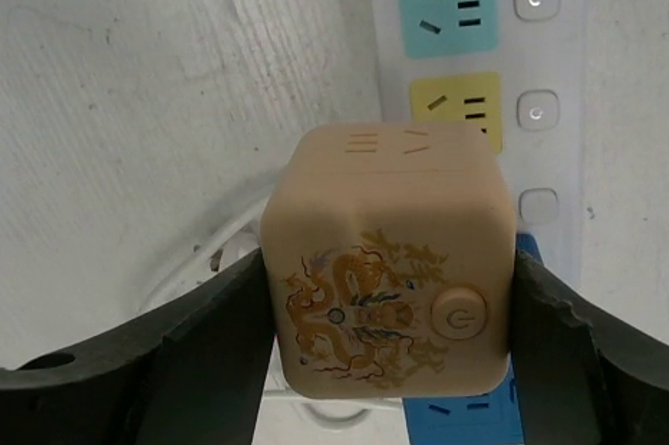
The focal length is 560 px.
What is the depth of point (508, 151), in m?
0.224
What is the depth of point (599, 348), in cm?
8.2
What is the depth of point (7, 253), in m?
0.279
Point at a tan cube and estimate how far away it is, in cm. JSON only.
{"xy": [391, 223], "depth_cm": 12.2}
